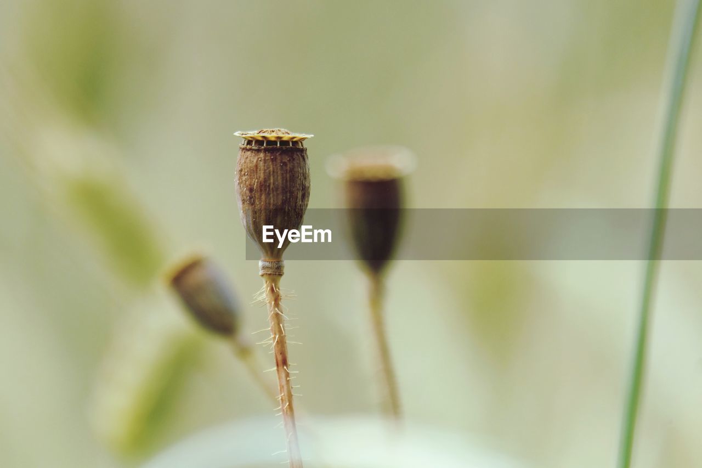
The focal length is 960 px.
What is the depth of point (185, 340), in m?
0.17
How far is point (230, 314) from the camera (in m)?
0.13
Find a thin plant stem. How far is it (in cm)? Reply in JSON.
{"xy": [383, 347], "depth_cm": 12.3}
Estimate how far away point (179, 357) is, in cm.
16.2
